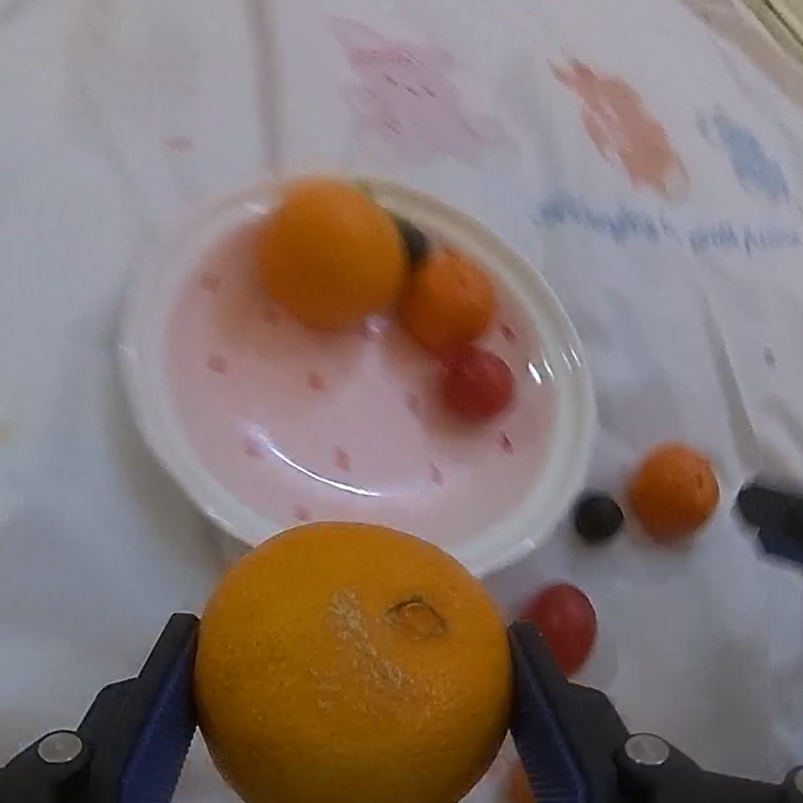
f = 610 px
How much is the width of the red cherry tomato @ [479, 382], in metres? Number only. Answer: 0.033
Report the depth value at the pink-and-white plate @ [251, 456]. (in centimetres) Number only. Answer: 23.0
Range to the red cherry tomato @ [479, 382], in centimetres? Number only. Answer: 24.6
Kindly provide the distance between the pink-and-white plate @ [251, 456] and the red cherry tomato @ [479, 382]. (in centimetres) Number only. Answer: 9.8
